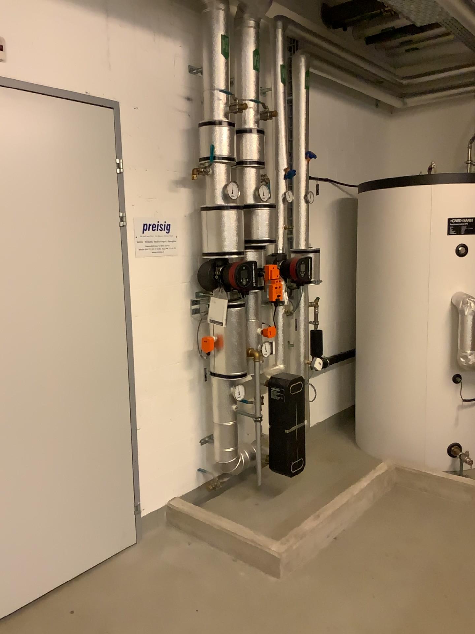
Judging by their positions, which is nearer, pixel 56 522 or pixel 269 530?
pixel 56 522

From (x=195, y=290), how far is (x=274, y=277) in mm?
464

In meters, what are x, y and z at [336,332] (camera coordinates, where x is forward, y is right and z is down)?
(4.16, 0.79, 0.17)

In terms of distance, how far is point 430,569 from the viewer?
8.23 ft

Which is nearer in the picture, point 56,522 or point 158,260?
point 56,522

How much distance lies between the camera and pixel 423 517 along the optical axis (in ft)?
9.70

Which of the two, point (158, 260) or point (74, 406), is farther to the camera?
point (158, 260)

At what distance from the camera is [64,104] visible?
2305mm

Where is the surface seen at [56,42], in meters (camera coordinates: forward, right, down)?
(2.28, -0.77, -1.15)

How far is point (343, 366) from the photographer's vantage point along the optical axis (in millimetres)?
4328

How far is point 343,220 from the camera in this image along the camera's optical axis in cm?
409

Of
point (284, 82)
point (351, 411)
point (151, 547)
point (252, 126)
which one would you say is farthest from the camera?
point (351, 411)

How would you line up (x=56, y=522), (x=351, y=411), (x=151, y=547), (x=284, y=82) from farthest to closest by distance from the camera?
(x=351, y=411) > (x=284, y=82) > (x=151, y=547) > (x=56, y=522)

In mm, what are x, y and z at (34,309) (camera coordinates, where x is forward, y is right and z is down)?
(2254, -862, -2)

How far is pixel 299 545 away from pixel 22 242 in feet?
6.29

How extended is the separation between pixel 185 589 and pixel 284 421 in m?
1.08

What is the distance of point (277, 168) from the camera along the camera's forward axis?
10.6ft

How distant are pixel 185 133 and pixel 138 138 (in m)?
0.35

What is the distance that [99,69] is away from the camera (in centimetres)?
244

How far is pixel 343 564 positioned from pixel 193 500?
0.97 metres

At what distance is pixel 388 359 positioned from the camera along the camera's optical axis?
3.64m

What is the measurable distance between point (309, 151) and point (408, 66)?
1.27 metres

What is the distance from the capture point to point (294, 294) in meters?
3.36
